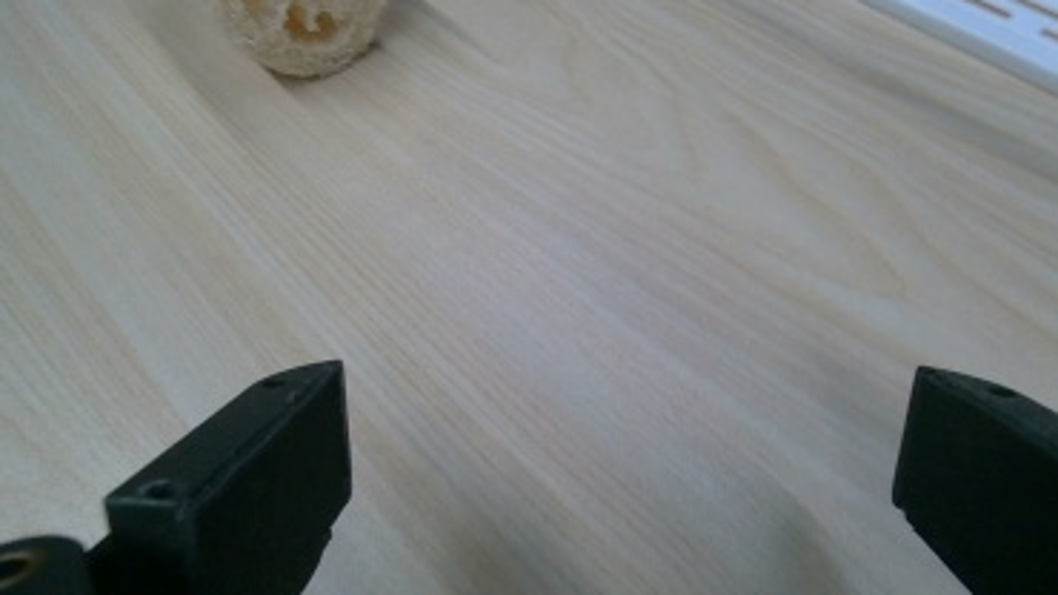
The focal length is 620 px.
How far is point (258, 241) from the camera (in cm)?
15.7
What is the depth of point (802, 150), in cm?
16.3
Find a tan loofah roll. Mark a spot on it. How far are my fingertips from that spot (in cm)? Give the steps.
Where the fingertips would meet: pixel (608, 376), depth ≈ 11.2 cm
Tan loofah roll: pixel (304, 32), depth ≈ 17.2 cm
Forward = object depth - fingertip depth = 17.2 - 11.2 = 6.0 cm
Right of the fingertips ≈ -8.0 cm
Down from the fingertips ≈ -9.2 cm
Distance = √(forward² + right² + down²) = √(6.0² + (-8.0)² + (-9.2)²) = 13.6 cm
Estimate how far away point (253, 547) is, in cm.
6.5
